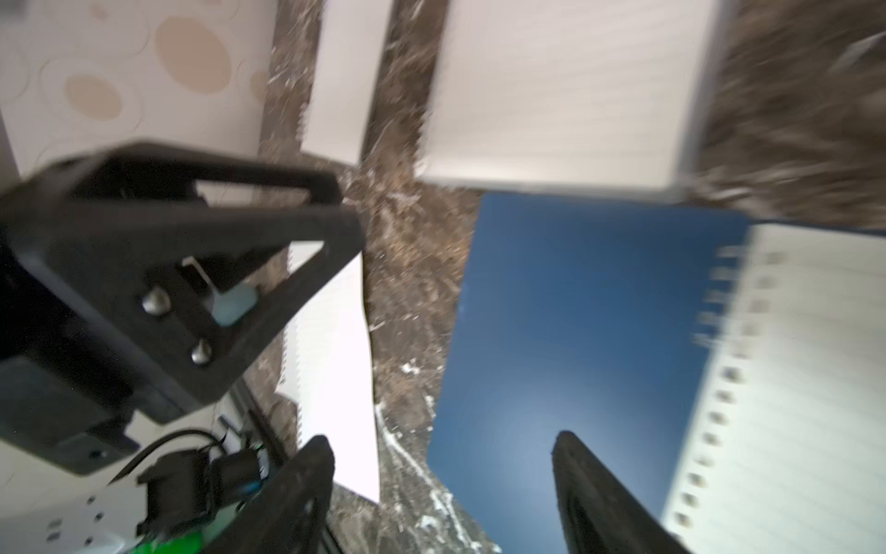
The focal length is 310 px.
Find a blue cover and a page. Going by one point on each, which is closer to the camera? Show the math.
Blue cover: at (573, 352), depth ≈ 18.3 cm
Page: at (780, 478), depth ≈ 12.6 cm
Compare the depths: 12.6 < 18.3
Closer to the camera: page
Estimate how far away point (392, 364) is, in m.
0.292
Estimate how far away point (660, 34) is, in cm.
16.1
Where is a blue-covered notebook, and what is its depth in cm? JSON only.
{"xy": [678, 333], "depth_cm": 15.0}
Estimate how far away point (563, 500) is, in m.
0.089
